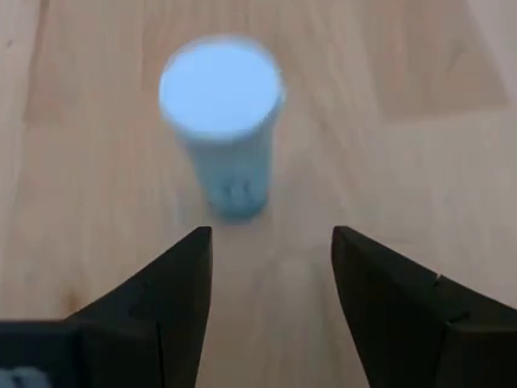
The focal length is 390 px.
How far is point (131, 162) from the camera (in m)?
0.14
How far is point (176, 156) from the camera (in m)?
0.14
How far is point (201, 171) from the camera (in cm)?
10.3
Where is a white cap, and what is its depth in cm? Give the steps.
Location: (220, 80)
Opposite edges: (159, 89), (283, 89)
Span in pixels = 283 - 159 = 124 px
Real span ≈ 2.6 cm
Distance from the camera = focal length * real span / span in pixels = 390 * 2.6 / 124 = 8.2 cm
